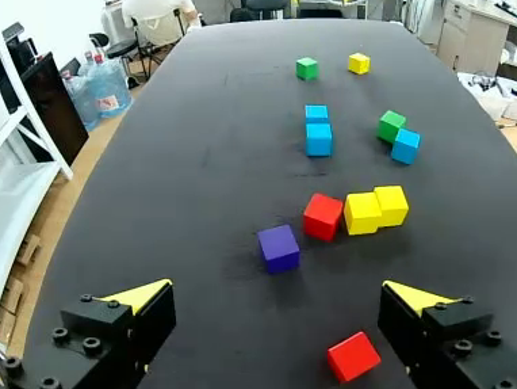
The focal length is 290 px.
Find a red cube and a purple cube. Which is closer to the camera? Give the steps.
Red cube: pixel (324, 209), depth ≈ 27.0 cm
Purple cube: pixel (279, 246), depth ≈ 24.6 cm
Depths: 24.6 < 27.0
Answer: purple cube
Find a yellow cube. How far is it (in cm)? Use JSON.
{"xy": [390, 195], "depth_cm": 27.6}
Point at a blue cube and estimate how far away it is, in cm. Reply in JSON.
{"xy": [405, 147], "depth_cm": 33.0}
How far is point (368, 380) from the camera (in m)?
0.183
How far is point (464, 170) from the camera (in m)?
0.332
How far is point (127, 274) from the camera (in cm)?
25.9
